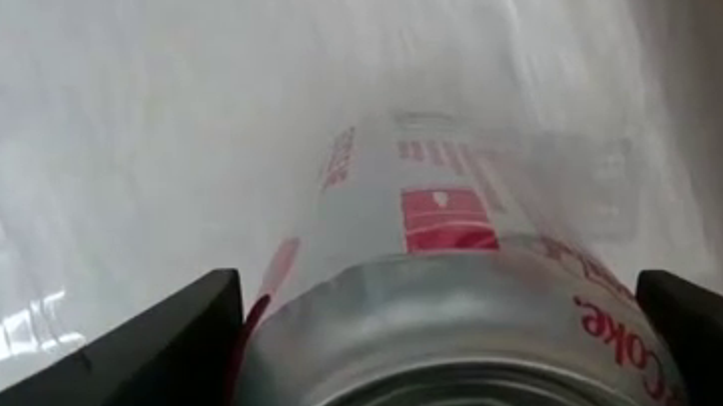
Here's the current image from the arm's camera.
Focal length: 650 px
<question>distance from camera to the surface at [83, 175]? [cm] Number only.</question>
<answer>20.9</answer>
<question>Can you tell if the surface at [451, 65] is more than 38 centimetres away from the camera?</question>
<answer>No.</answer>
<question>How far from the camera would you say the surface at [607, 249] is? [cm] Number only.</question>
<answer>18.8</answer>
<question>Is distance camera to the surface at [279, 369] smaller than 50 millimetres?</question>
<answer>No.</answer>
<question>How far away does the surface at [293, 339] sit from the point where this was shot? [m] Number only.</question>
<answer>0.077</answer>
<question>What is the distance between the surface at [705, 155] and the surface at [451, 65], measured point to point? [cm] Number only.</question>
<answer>7.7</answer>
